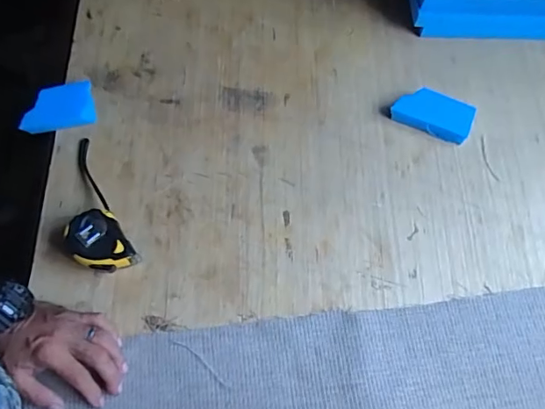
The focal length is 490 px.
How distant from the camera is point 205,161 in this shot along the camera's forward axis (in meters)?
0.693

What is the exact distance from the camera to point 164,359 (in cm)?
58.8

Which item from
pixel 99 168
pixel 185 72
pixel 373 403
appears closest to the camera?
pixel 373 403

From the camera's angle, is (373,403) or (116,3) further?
(116,3)

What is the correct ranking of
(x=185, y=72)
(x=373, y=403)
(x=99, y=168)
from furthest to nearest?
(x=185, y=72) > (x=99, y=168) > (x=373, y=403)

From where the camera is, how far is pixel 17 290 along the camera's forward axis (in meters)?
0.560

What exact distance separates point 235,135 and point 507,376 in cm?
47.6

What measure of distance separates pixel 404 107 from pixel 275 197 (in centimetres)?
23.3

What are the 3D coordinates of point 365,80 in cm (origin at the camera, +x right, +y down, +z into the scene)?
(14.5, -19.3, 76.4)

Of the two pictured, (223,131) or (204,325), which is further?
(223,131)

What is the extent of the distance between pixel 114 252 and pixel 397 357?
0.368 metres

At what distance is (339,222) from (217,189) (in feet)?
0.570

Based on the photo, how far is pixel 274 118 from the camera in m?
0.732

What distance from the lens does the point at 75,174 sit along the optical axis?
679 millimetres

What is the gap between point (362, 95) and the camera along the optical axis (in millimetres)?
751

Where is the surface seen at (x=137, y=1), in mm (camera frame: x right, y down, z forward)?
(-225, -339, 819)

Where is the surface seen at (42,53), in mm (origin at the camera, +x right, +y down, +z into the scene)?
(-744, -487, 1589)

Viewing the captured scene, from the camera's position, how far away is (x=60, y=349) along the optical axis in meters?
0.539

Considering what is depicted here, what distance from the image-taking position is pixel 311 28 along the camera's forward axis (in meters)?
0.798

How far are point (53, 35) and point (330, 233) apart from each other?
1322 mm

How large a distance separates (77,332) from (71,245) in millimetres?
107

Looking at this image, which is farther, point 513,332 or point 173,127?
point 173,127

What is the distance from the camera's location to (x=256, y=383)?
0.581m
